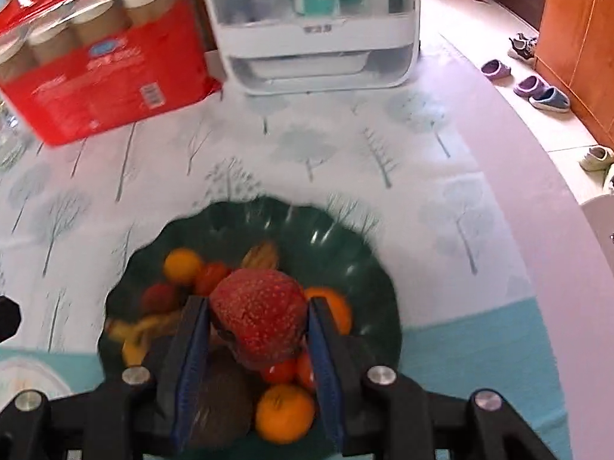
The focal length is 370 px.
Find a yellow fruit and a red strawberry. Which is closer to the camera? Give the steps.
Yellow fruit: at (184, 264), depth ≈ 30.1 cm
Red strawberry: at (256, 305), depth ≈ 10.9 cm
Compare the depths: 10.9 < 30.1
Closer: red strawberry
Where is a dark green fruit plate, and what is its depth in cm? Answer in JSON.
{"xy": [320, 251], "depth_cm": 30.4}
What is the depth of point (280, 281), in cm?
11.6
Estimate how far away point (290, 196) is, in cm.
36.4
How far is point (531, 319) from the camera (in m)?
0.238
